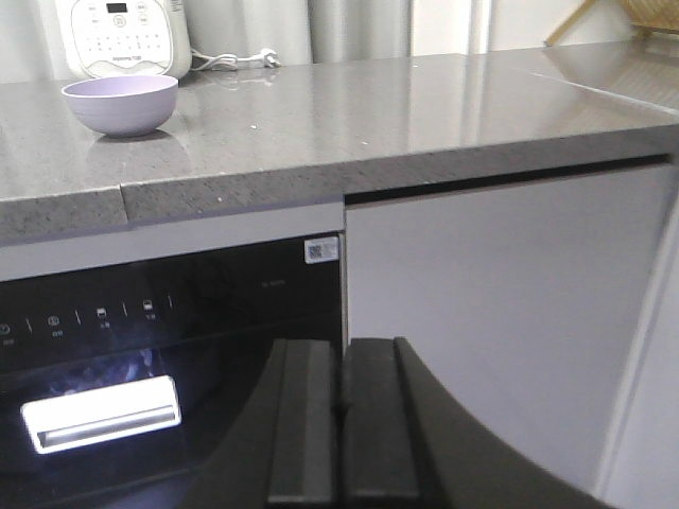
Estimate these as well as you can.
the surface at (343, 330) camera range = 66.9 centimeters
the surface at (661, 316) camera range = 78.5 centimeters
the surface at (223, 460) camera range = 7.6 centimeters
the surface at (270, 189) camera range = 55.1 centimeters
